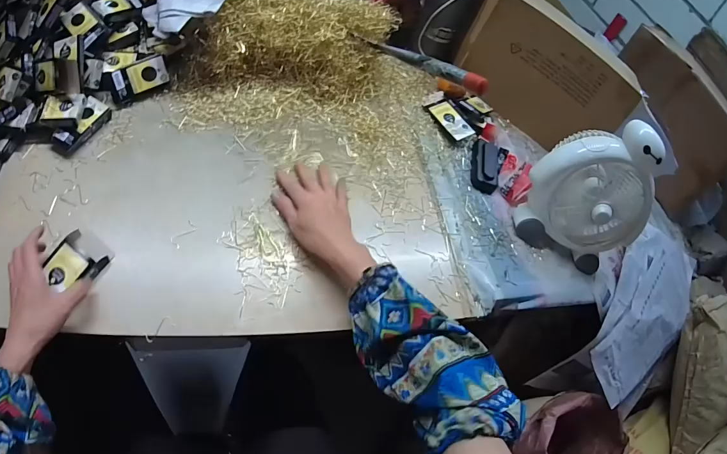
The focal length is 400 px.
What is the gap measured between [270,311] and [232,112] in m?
0.318

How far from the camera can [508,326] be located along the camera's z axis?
0.988 metres

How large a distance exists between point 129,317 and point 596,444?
3.473 feet

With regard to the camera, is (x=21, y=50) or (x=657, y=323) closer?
(x=21, y=50)

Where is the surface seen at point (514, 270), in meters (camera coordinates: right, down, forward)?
(0.245, 0.067, 0.600)

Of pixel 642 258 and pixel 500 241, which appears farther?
pixel 642 258

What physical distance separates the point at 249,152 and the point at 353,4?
309mm

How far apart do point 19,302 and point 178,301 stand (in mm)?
189

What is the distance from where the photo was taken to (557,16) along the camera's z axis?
63.6 centimetres

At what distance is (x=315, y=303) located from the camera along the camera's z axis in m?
0.475

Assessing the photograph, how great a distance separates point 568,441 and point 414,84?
0.951 m

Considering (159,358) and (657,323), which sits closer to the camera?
(159,358)

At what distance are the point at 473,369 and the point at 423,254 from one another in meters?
0.219

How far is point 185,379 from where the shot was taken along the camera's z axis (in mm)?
409

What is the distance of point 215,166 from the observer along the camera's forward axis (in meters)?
0.517

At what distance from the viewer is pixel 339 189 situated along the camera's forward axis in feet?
1.829

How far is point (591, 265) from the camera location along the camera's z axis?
2.159 feet

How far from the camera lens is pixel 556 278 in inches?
23.93

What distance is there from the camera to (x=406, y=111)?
27.65 inches

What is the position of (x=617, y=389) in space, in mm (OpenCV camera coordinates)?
(579, 349, 688)

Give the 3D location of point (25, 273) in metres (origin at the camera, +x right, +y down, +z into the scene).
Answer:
(-0.348, 0.048, 0.295)
